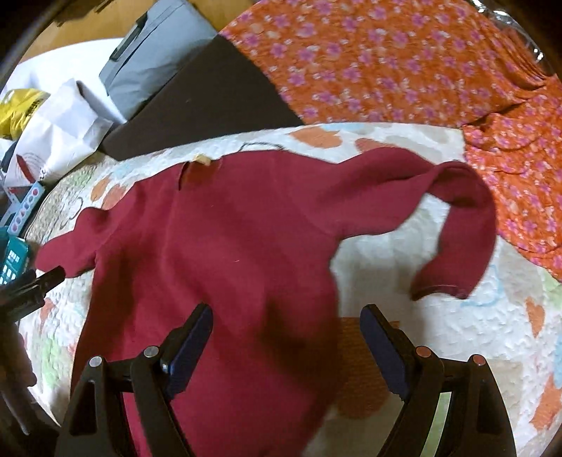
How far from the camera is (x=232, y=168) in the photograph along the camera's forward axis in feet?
1.034

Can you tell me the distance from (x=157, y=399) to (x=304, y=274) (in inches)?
6.67

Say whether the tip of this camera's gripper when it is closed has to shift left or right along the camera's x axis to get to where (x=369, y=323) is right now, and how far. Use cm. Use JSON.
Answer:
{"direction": "right", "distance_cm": 4.3}

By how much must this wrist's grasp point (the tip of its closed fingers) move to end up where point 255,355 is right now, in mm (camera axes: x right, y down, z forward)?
(-24, 52, 37)

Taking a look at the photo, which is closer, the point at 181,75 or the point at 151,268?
the point at 151,268

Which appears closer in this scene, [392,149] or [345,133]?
[392,149]

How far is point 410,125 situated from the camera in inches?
14.08

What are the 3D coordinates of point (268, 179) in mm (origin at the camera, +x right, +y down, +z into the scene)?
(-20, -96, 286)

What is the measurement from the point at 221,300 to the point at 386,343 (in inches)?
6.21

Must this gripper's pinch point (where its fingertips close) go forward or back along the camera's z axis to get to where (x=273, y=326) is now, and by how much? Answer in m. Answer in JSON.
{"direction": "forward", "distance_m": 0.051}

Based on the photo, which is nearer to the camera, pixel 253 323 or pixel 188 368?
pixel 188 368

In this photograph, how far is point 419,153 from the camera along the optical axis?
29.9cm

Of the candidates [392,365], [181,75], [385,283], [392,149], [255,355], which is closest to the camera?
[392,365]

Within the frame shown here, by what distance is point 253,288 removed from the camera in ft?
0.661

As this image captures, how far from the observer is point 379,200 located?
23.9 cm

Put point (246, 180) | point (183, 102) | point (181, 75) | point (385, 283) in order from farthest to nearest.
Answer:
1. point (183, 102)
2. point (181, 75)
3. point (246, 180)
4. point (385, 283)

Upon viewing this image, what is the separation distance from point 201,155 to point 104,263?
240 millimetres

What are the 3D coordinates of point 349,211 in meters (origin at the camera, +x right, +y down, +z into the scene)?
(0.076, -0.043, 0.236)

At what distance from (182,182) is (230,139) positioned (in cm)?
15.3

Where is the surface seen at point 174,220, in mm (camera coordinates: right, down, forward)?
(-149, -40, 272)

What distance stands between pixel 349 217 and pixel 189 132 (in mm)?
456

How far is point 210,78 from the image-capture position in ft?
1.125

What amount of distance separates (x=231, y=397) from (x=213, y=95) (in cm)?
53.1

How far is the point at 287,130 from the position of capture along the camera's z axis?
39.5 centimetres

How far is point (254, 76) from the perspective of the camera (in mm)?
340

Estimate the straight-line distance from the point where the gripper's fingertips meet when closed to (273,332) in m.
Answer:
0.059

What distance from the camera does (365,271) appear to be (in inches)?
8.24
